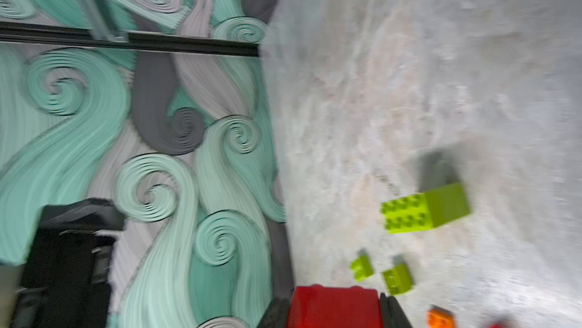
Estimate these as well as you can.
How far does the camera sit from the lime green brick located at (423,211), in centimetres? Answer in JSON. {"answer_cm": 22.7}
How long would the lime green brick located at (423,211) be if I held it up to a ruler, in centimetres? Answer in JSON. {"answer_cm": 7.8}
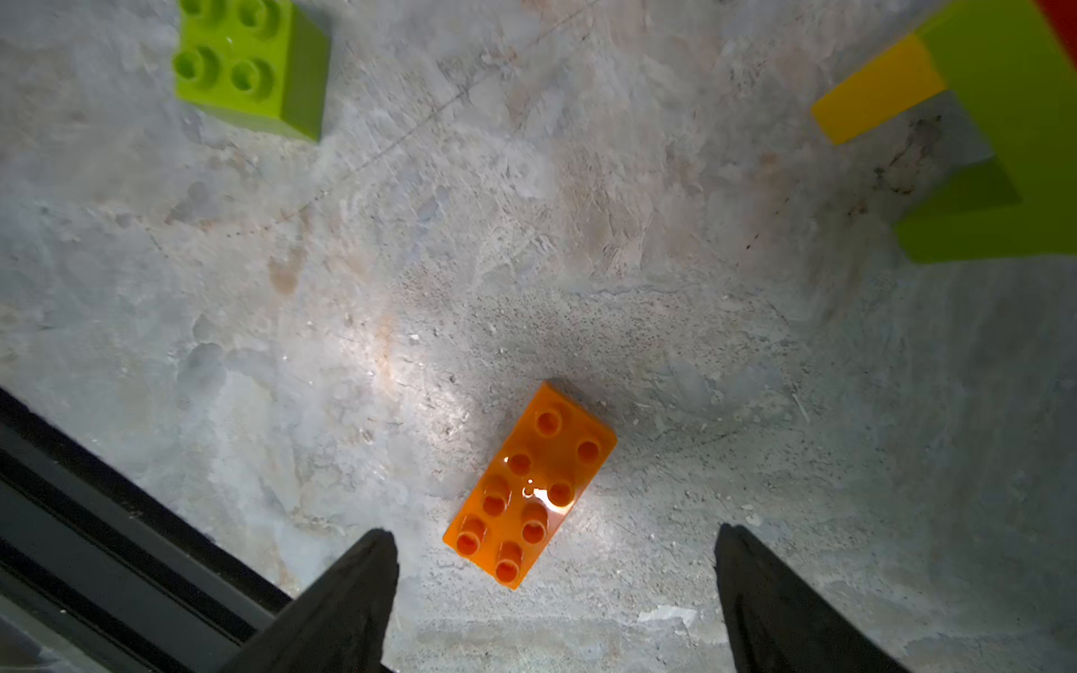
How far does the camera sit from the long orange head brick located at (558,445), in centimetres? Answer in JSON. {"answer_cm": 12.8}
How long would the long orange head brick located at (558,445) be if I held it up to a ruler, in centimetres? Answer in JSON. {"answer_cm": 6.4}
